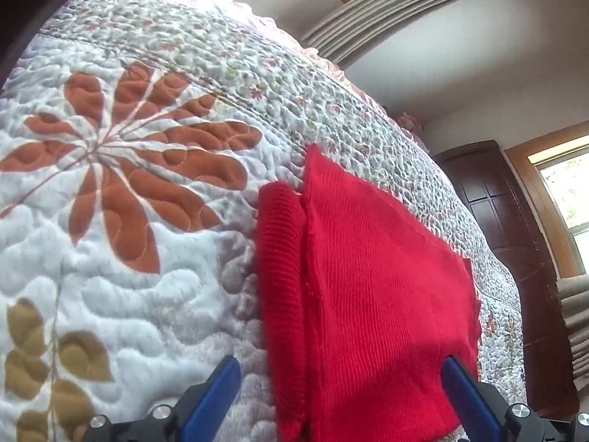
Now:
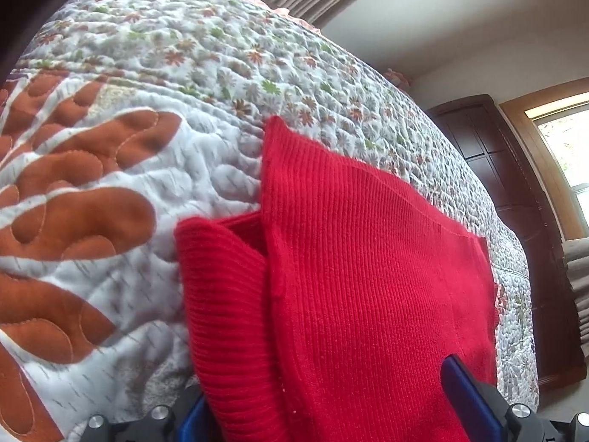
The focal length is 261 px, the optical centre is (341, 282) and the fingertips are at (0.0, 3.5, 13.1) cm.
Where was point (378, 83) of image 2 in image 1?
[384, 127]
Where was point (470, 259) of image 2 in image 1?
[453, 270]
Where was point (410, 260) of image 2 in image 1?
[396, 251]
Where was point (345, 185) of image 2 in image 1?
[354, 193]
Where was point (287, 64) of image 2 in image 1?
[322, 109]
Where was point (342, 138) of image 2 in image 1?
[354, 164]
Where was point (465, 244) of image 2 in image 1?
[448, 258]
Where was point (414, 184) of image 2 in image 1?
[405, 204]
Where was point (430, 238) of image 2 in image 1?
[414, 242]
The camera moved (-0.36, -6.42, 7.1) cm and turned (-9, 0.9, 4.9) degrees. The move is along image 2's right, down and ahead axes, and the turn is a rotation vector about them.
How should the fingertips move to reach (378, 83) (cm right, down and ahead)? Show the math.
Same point in image 1: (384, 127)
Lens distortion: too large to triangulate
Estimated depth ~ 21.9 cm
Right of the camera ~ 4.0 cm
Down from the camera ~ -21.6 cm
Offset = (right, down, depth) - fingertips = (4.0, -21.6, 21.9) - (0.0, 3.5, 13.1) = (4.0, -25.1, 8.8) cm
Between the fingers? no
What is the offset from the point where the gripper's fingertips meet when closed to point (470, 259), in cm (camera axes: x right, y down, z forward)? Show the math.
Same point in image 1: (453, 270)
Lens distortion: significant, but it mostly cancels in the depth
Corrected for the turn = (453, 270) rotated by (9, -0.9, -4.9) degrees = (447, 219)
Parallax in y = 219 - 259 = -40 px
Pixels from centre = 219 - 282 = -63 px
Depth = (focal length * move down - pixels from centre * move ahead) / parallax = (261 * (-6.42) - (-63) * 7.1) / (-40) = (-1675.62 - (-447.3)) / (-40) = -1228.32 / (-40) = 30.7 cm
Right of the camera ~ 16.7 cm
Down from the camera ~ -3.0 cm
Offset = (right, down, depth) - fingertips = (16.7, -3.0, 30.7) - (0.0, 3.5, 13.1) = (16.7, -6.5, 17.6) cm
Between the fingers? no
